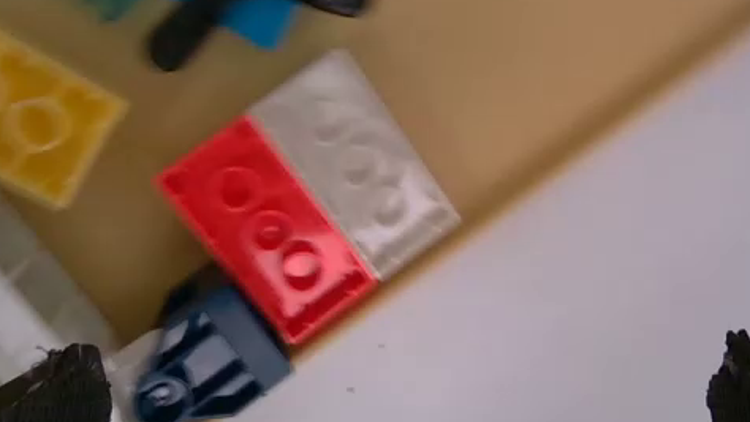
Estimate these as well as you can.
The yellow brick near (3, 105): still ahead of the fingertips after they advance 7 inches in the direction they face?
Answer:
no
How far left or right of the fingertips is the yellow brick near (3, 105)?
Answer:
4.0 inches left
